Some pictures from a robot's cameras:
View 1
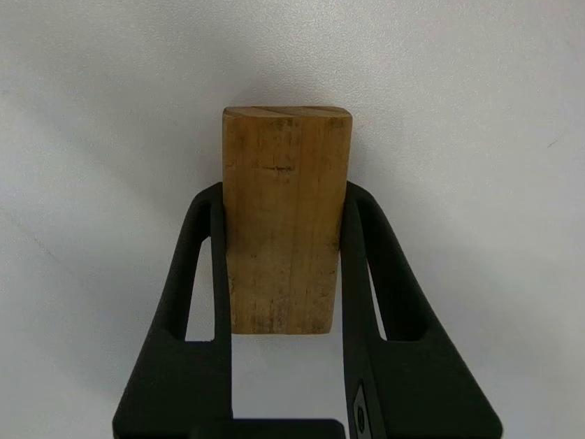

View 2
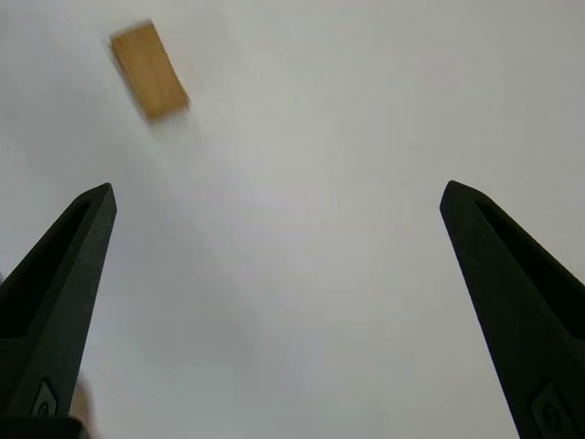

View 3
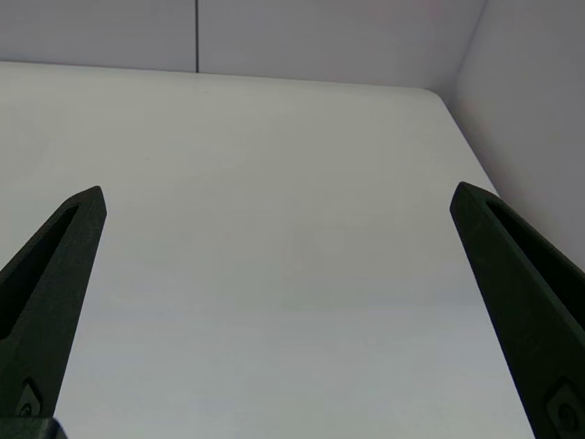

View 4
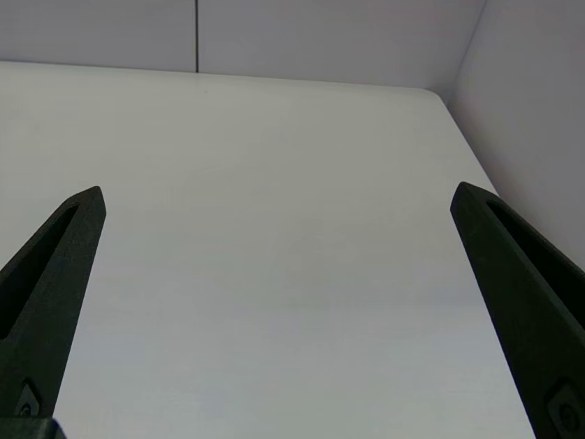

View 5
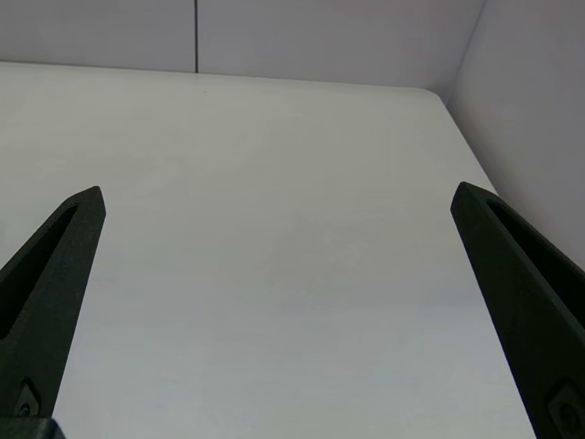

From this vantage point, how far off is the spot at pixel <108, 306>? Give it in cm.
Approximately 35.6 centimetres.
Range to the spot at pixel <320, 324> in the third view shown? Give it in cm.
Approximately 37.5 centimetres.
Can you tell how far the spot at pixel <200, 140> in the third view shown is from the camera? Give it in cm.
Approximately 57.0 centimetres.
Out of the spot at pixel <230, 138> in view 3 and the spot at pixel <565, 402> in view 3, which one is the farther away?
The spot at pixel <230, 138> in view 3.
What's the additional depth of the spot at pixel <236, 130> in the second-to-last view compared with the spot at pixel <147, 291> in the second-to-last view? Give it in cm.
Approximately 22.5 centimetres.
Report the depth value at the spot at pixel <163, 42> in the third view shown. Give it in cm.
Approximately 67.2 centimetres.
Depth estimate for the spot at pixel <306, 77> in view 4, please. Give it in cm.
Approximately 73.1 centimetres.
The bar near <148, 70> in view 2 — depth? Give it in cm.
Approximately 31.1 centimetres.
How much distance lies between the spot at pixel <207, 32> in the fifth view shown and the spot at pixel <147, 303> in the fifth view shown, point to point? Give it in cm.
Approximately 46.6 centimetres.
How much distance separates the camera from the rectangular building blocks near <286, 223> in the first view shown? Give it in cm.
Approximately 13.4 centimetres.
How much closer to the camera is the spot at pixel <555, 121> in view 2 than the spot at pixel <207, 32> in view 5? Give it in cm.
21.6 centimetres.
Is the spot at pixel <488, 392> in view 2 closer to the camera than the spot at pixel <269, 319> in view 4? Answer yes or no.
No.
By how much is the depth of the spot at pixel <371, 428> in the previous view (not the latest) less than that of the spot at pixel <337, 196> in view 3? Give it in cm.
19.8 centimetres.
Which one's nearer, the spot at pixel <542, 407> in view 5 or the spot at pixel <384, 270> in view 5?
The spot at pixel <542, 407> in view 5.
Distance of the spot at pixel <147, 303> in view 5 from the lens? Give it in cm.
Approximately 36.5 centimetres.
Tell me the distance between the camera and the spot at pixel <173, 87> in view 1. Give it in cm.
Approximately 14.4 centimetres.
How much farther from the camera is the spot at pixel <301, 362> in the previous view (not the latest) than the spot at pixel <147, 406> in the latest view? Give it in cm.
4.6 centimetres.
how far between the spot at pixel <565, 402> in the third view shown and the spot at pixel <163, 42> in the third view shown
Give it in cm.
Approximately 70.6 centimetres.
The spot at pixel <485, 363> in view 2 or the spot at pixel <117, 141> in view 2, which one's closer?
The spot at pixel <117, 141> in view 2.
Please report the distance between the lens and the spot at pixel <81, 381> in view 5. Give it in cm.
Approximately 30.4 centimetres.
